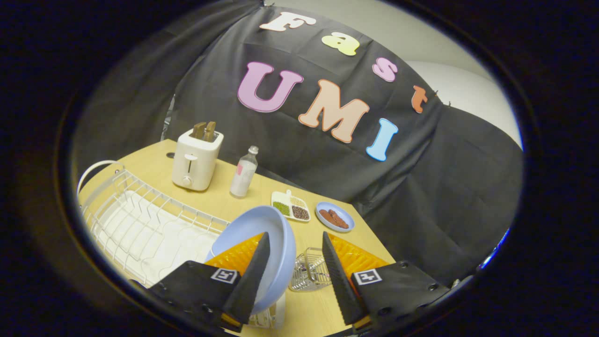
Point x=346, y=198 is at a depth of 95 centimeters.
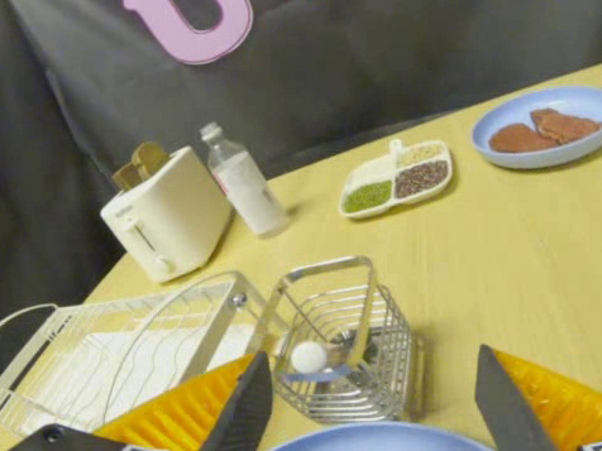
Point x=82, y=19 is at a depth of 87 centimeters.
